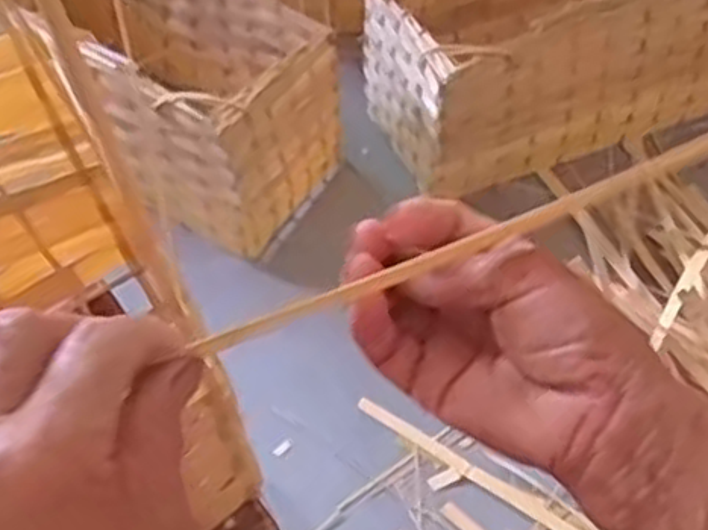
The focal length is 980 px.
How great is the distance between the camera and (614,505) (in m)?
0.335

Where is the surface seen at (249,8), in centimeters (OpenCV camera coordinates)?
(-11.0, -28.1, 112.0)

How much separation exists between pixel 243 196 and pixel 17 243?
1.521 feet

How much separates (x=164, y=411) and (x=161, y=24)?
1.007m

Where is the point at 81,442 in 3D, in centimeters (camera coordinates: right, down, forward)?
(-7.8, 5.3, 29.4)

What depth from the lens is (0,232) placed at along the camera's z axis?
1.884 ft

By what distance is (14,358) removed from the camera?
0.316 metres

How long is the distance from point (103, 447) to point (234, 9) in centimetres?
90.5

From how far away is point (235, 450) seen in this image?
19.61 inches

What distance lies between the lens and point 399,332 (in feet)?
1.269

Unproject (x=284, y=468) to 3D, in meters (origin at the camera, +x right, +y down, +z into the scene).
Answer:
(-0.067, 0.205, 0.979)

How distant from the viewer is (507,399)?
0.356 metres

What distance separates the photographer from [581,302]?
342mm

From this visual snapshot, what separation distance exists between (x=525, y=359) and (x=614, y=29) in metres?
0.777

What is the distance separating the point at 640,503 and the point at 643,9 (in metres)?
0.811

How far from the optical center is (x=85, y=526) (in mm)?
293

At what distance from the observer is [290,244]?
1098 millimetres

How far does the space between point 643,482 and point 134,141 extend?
2.713 ft
